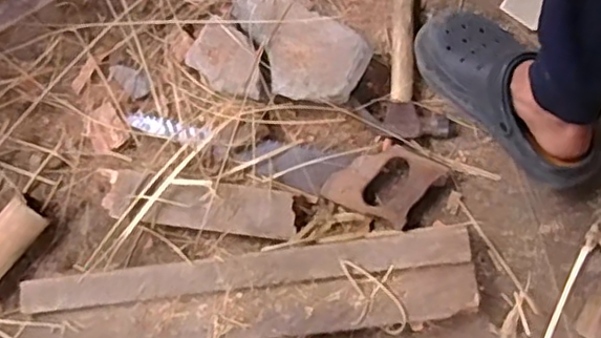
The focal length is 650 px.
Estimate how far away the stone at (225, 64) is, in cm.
81.7
